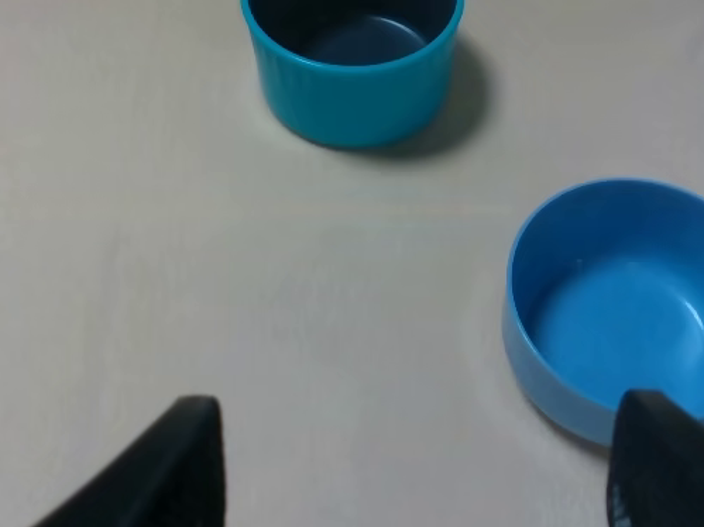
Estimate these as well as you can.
[request] What's the range from the camera to the point at (360,475)?
[reply] 0.359 m
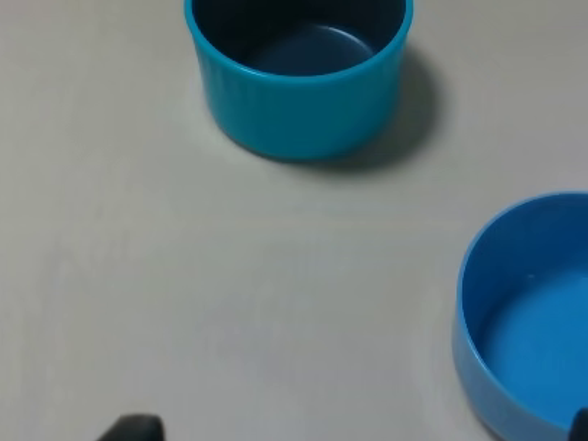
[request] What's the range from the camera to the point at (124,328)?
[reply] 0.397 m
